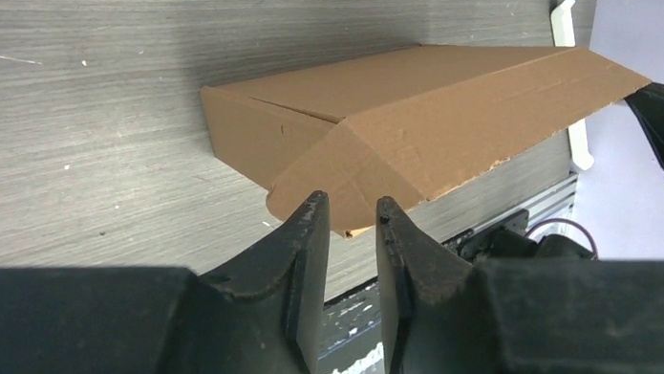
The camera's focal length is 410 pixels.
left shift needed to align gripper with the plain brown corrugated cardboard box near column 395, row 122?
no
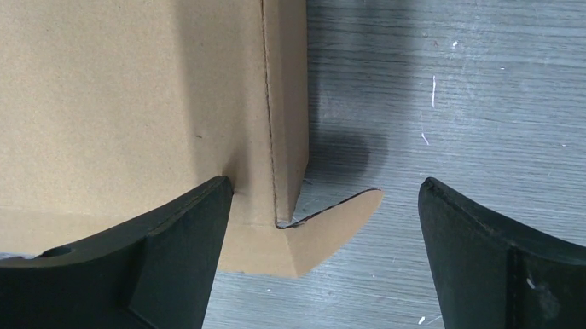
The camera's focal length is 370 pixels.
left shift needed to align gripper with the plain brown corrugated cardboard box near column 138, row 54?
yes
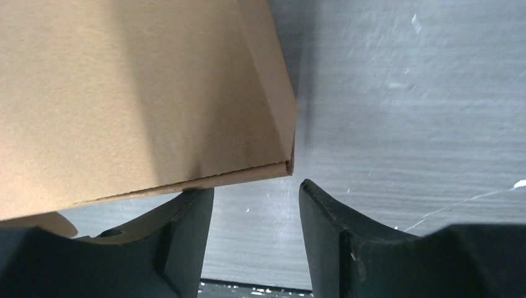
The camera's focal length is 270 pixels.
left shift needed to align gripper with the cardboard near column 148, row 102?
yes
